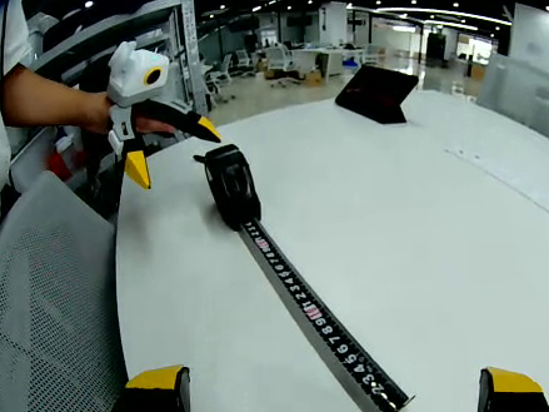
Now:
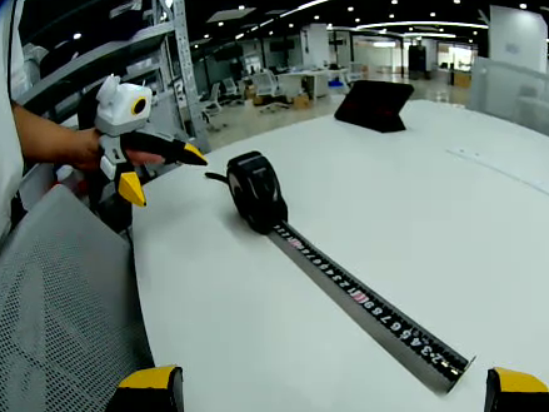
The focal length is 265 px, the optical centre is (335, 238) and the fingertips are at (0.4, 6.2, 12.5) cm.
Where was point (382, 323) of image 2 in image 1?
[329, 344]
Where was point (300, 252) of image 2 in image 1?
[265, 255]
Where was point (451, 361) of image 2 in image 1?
[390, 394]
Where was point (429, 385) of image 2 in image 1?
out of view
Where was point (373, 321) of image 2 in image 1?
[321, 341]
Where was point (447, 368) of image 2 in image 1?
[385, 401]
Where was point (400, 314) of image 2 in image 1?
[349, 337]
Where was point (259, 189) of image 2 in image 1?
[230, 187]
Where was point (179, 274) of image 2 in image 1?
[153, 266]
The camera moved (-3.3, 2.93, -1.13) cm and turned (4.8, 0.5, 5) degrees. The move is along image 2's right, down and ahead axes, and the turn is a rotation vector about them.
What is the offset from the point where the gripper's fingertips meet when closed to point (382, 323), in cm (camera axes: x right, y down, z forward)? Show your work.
In image 1: (329, 344)
Lens distortion: small
Corrected for the turn = (329, 344) rotated by (-4.8, -0.5, -5) degrees = (337, 371)
Shift in y = 371 - 323 = 48 px
Pixels from centre = 371 - 238 = 133 px
Depth = (focal length * move down - pixels from centre * move ahead) / shift = (265 * 2.93 - 133 * (-1.13)) / 48 = (776.45 - (-150.29)) / 48 = 926.74 / 48 = 19.3 cm
Right of the camera: about 3.6 cm
Down from the camera: about 6.5 cm
Offset = (right, down, depth) - fingertips = (3.6, 6.5, 19.3) - (0.4, 6.2, 12.5) = (3.2, 0.3, 6.8) cm
Would closing now pinch that exact spot? no
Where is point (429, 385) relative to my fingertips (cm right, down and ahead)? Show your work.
In image 1: out of view, so can't triangulate
Estimated depth: about 15.3 cm
Right of the camera: about 6.4 cm
Down from the camera: about 10.0 cm
Offset = (right, down, depth) - fingertips = (6.4, 10.0, 15.3) - (0.4, 6.2, 12.5) = (6.0, 3.8, 2.8) cm
Would closing now pinch that exact spot? no
